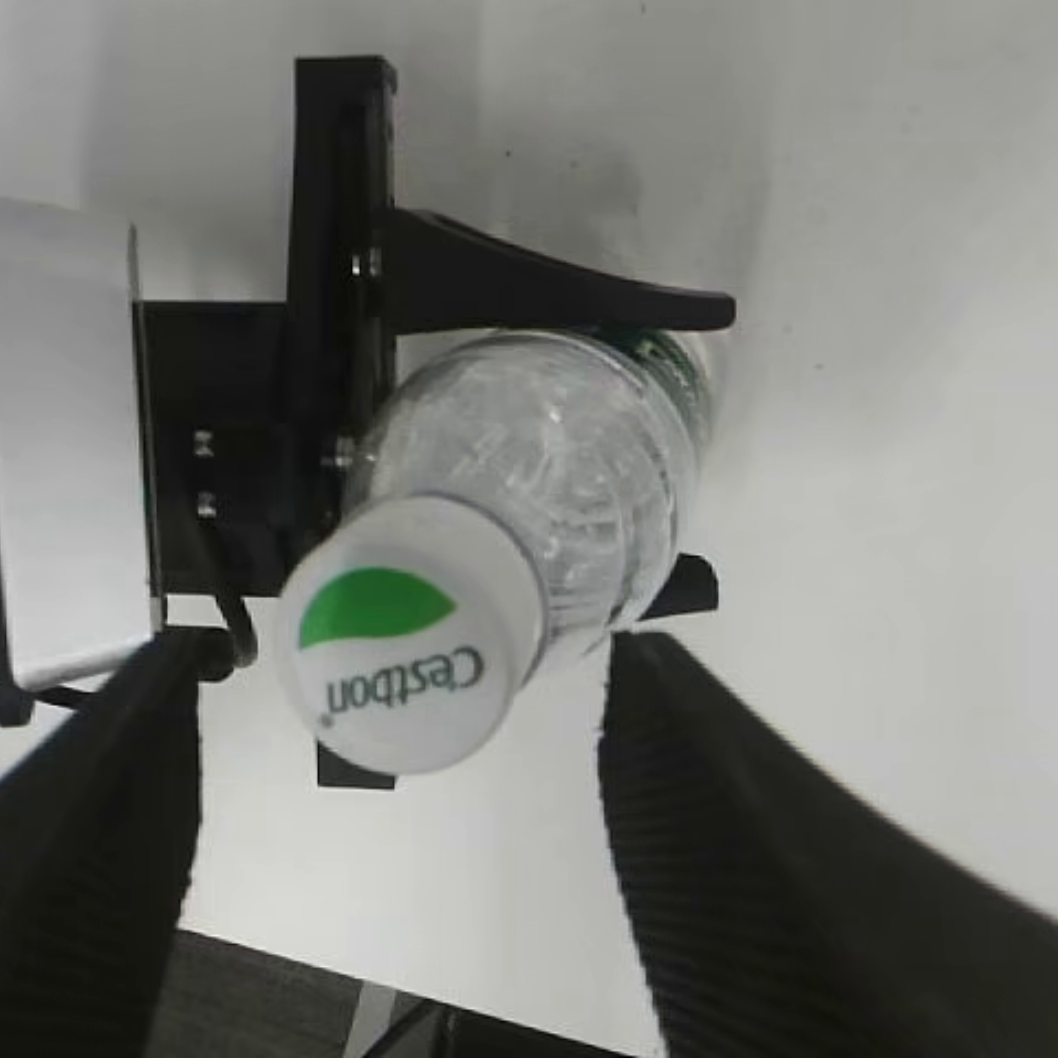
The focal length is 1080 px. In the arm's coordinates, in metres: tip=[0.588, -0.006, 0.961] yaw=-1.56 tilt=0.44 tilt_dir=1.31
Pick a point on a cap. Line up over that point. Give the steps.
Cap: pixel (413, 631)
Where the gripper would land: (410, 706)
Error right in the picture ~ 0.000 m
Error up in the picture ~ 0.009 m
Picture right, in the arm's axes = (cos(yaw), sin(yaw)) = (cos(-1.56), sin(-1.56)) = (0.011, -1.000)
Picture up, in the arm's axes = (-sin(yaw), cos(yaw)) = (1.000, 0.011)
Move = error right * picture right + error up * picture up = 0.000 * (0.011, -1.000) + 0.009 * (1.000, 0.011) = (0.009, 0.000) m
Target = tip + move = (0.588, -0.006) + (0.009, 0.000) = (0.597, -0.006) m
Length of the move = sqrt(0.009**2 + 0.000**2) = 0.009 m
Lined up before the move (within 0.02 m)? 0.009 < 0.02, so yes
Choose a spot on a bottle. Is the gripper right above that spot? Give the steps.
Bottle: pixel (552, 463)
Where the gripper would land: (410, 706)
Error right in the picture ~ 0.002 m
Error up in the picture ~ 0.016 m
Picture right, in the arm's axes = (cos(yaw), sin(yaw)) = (cos(-1.56), sin(-1.56)) = (0.011, -1.000)
Picture up, in the arm's axes = (-sin(yaw), cos(yaw)) = (1.000, 0.011)
Move = error right * picture right + error up * picture up = 0.002 * (0.011, -1.000) + 0.016 * (1.000, 0.011) = (0.016, -0.002) m
Target = tip + move = (0.588, -0.006) + (0.016, -0.002) = (0.604, -0.008) m
Length of the move = sqrt(0.016**2 + (-0.002)**2) = 0.016 m
Lined up (within 0.02 m)? 0.016 < 0.02, so yes
